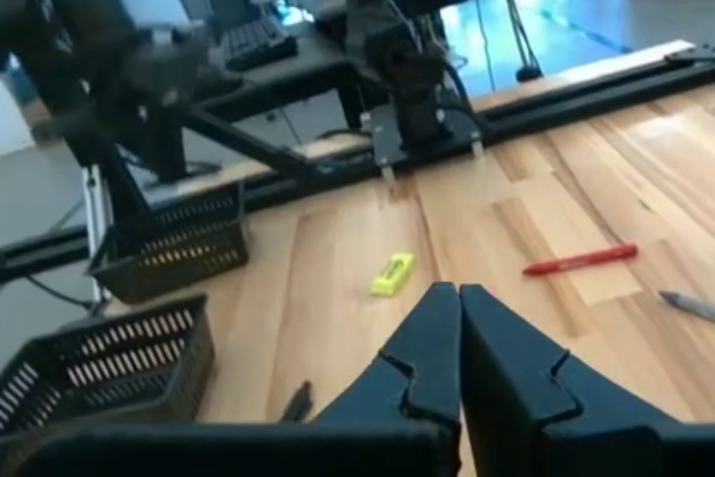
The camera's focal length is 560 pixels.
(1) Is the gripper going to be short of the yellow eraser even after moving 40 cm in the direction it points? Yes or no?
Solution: No
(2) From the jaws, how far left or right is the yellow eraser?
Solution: 2.6 cm to the left
